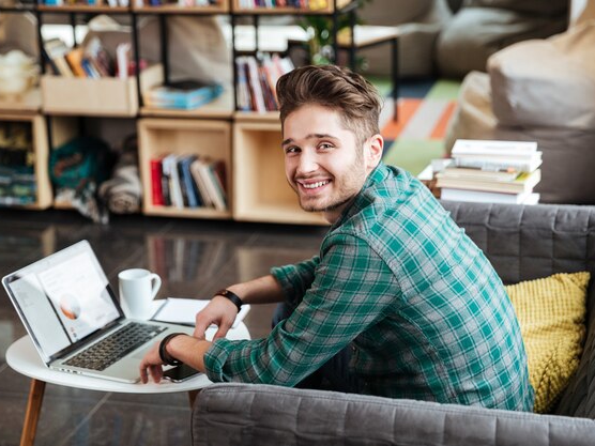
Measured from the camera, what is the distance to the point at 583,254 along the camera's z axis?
2.49 metres

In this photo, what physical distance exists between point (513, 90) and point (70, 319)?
2.52m

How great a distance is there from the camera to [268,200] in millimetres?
4889

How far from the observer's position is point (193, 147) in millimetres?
4986

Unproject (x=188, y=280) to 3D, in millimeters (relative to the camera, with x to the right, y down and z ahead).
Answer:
(-461, 245, 4054)

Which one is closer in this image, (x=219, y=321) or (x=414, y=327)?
(x=414, y=327)

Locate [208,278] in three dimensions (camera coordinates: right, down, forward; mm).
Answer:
(-381, 237, 4078)

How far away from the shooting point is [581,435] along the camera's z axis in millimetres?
1350

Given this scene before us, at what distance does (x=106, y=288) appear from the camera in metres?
2.34

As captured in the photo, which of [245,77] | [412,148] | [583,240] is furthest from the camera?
[412,148]

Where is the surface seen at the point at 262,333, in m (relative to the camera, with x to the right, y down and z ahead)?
(-0.13, 0.40, 3.50)

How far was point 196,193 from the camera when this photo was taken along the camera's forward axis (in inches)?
190

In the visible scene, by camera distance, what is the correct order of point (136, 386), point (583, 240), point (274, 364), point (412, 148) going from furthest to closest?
point (412, 148), point (583, 240), point (136, 386), point (274, 364)

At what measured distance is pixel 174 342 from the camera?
74.8 inches

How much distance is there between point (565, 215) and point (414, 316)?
3.23 feet

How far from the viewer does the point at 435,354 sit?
1750mm

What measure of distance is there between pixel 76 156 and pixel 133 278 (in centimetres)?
277

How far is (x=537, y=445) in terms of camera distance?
1362 millimetres

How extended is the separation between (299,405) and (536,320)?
108cm

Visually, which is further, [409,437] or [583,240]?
[583,240]

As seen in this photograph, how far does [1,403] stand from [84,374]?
1.06 metres

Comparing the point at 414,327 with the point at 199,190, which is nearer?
the point at 414,327

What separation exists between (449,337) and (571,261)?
35.2 inches
